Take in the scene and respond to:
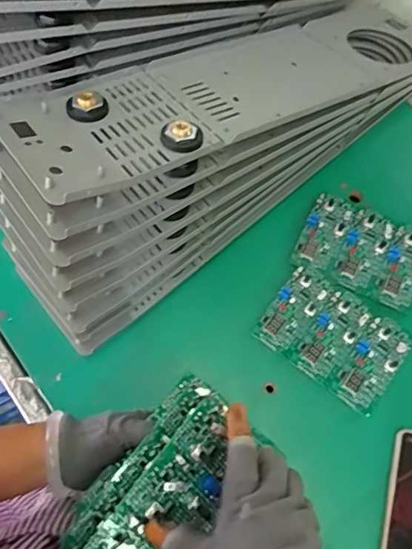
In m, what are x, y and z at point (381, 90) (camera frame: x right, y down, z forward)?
(0.205, -0.215, 0.547)

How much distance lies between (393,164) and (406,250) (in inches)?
5.18

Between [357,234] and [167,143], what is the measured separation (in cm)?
27.1

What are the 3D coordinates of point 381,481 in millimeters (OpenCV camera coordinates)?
(174, 203, 494)

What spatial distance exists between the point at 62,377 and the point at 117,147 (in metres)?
0.268

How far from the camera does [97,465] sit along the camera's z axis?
419mm

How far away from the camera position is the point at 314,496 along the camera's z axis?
0.492 metres

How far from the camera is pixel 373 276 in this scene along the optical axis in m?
0.557

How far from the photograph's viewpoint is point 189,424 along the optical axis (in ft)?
1.252

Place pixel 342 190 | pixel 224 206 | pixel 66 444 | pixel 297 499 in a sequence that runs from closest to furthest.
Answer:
pixel 297 499 → pixel 66 444 → pixel 224 206 → pixel 342 190

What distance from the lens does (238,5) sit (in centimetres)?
58.3

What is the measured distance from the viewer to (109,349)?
1.807 ft

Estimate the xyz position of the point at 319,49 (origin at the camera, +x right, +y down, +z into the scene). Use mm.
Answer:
(140, -278, 574)

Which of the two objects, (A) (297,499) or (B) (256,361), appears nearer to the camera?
(A) (297,499)

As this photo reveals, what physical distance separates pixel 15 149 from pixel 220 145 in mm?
174

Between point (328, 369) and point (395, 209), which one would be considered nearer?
point (328, 369)

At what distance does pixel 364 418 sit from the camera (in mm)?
518

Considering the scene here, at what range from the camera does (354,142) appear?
62.2 cm

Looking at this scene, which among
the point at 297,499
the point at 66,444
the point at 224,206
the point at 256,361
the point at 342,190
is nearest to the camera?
the point at 297,499

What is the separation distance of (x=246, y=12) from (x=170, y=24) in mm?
108

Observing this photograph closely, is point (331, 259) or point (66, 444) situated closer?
point (66, 444)

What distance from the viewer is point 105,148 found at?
1.356ft

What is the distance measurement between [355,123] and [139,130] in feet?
0.949
